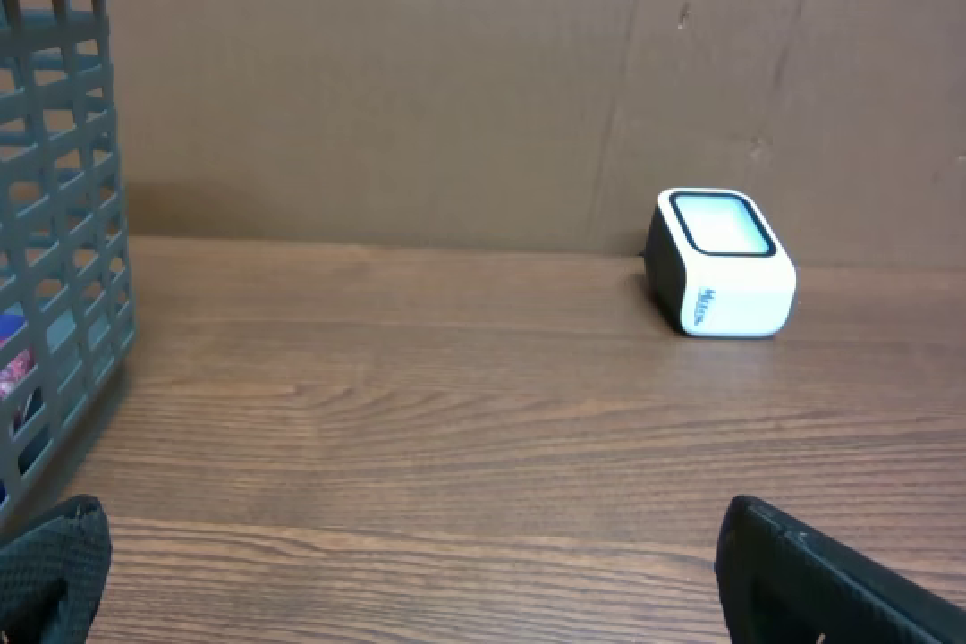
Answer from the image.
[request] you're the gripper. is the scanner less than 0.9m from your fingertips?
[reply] yes
